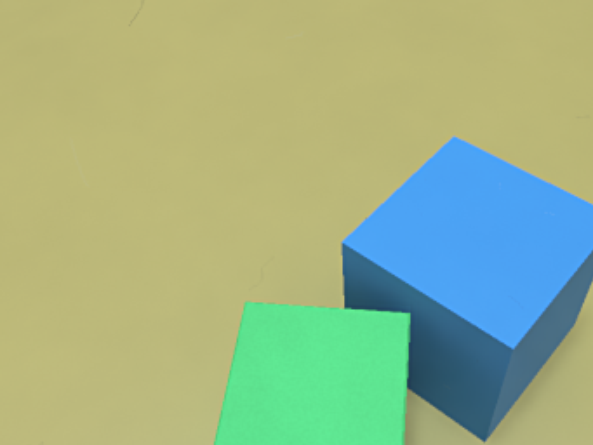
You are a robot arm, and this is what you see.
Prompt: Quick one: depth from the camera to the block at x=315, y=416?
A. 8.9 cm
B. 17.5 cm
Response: B. 17.5 cm

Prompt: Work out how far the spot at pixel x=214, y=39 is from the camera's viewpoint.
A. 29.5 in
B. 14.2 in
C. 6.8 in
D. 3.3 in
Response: B. 14.2 in

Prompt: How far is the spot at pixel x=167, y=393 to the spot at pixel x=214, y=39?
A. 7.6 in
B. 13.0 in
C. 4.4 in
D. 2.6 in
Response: A. 7.6 in

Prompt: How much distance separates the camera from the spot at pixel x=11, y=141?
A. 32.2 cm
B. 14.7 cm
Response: A. 32.2 cm

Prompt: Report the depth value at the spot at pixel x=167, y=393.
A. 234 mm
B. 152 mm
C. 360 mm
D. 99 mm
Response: A. 234 mm

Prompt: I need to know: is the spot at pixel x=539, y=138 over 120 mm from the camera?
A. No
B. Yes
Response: B. Yes

